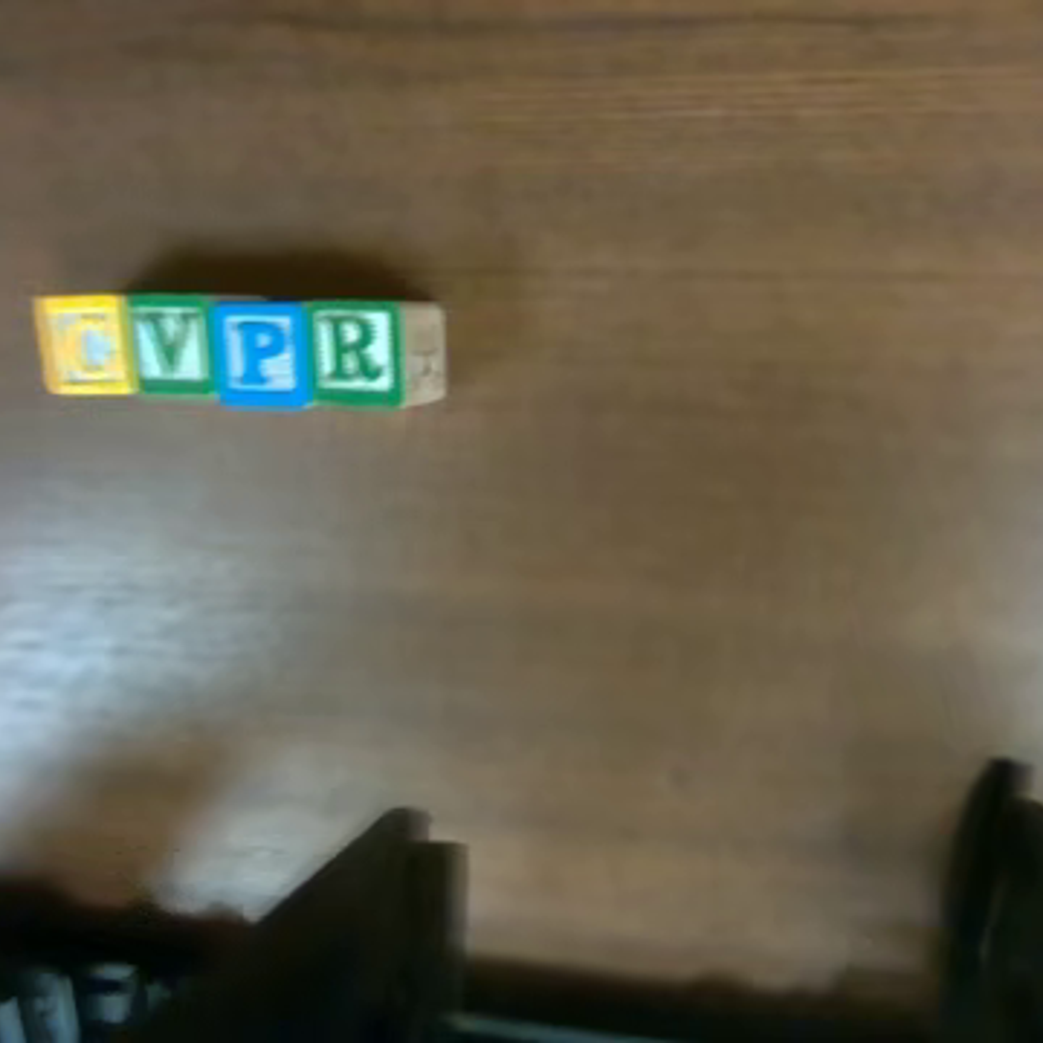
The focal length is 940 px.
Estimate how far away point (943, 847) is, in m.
0.308
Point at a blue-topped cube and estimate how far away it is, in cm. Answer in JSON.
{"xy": [259, 331], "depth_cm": 27.8}
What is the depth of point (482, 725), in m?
0.329
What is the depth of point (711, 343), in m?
0.286
